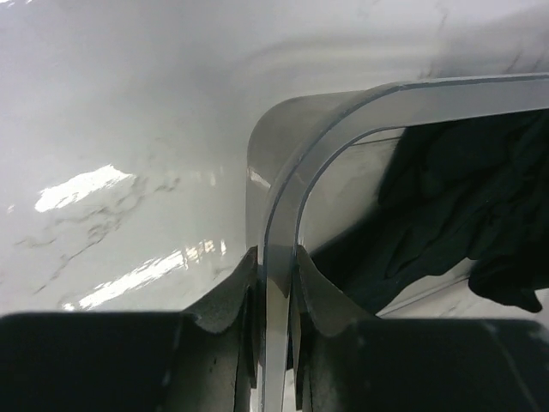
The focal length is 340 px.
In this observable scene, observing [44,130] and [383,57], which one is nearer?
[44,130]

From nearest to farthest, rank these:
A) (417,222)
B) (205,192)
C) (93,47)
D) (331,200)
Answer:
1. (93,47)
2. (205,192)
3. (331,200)
4. (417,222)

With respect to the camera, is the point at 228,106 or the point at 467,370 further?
the point at 228,106

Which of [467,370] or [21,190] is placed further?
[21,190]

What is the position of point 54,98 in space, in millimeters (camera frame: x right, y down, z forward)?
(-87, -42, 128)

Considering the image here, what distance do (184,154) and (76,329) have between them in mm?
139

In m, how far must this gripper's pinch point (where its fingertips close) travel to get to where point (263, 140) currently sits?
0.057

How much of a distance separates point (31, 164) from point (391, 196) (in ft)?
0.667

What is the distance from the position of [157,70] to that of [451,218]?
9.36 inches

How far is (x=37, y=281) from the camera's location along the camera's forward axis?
6.46 inches

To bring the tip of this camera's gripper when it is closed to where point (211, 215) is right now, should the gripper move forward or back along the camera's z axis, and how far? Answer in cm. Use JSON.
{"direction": "forward", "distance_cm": 4.1}

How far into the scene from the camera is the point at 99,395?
29mm

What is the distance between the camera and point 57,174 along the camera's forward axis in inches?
5.62

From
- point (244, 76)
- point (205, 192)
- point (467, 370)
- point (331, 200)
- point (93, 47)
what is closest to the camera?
point (467, 370)

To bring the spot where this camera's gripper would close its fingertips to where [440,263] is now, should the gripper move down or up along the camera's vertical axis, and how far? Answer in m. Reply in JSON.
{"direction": "down", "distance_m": 0.031}

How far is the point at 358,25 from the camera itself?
16.9 centimetres

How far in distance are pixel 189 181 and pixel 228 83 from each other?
0.053 metres

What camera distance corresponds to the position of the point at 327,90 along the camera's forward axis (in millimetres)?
181

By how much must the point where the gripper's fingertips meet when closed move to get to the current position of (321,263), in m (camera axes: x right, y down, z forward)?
(0.030, 0.020, 0.081)

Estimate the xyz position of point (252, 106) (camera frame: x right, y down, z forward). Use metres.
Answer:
(-0.013, -0.050, 0.167)

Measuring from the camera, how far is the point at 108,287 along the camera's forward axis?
0.184 meters

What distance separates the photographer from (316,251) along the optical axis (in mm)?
222

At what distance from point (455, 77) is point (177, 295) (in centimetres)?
22.8

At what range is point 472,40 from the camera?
209 mm

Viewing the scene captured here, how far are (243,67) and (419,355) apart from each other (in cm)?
15.0

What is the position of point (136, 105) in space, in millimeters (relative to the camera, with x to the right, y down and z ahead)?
(-61, -44, 143)

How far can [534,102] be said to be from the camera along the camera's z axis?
0.413 ft
